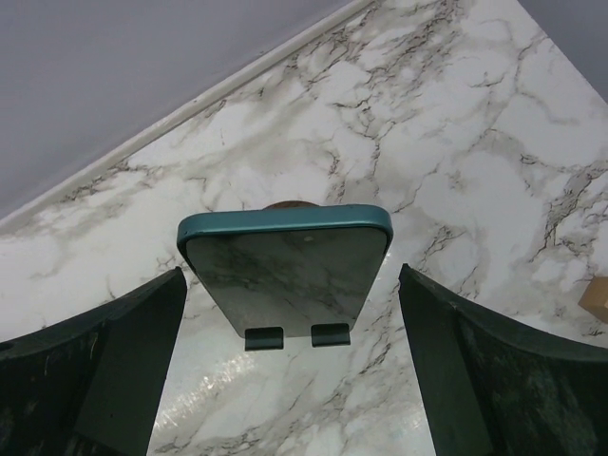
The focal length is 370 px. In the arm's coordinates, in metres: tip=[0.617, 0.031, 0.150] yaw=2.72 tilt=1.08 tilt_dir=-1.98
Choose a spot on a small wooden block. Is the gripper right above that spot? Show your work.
Small wooden block: at (590, 299)
Going straight down, the gripper lands at: (292, 280)
Gap right in the picture ~ 0.208 m
Gap up in the picture ~ -0.009 m
Picture right, in the arm's axes = (cos(yaw), sin(yaw)) = (cos(2.72), sin(2.72)) = (-0.912, 0.409)
Picture up, in the arm's axes = (-sin(yaw), cos(yaw)) = (-0.409, -0.912)
Move = gap right * picture right + gap up * picture up = 0.208 * (-0.912, 0.409) + (-0.009) * (-0.409, -0.912) = (-0.186, 0.093) m
Target = tip + move = (0.617, 0.031) + (-0.186, 0.093) = (0.431, 0.124) m
Distance to move = sqrt((-0.186)**2 + 0.093**2) = 0.208 m
Lined up (within 0.02 m)? 0.208 >= 0.02, so no
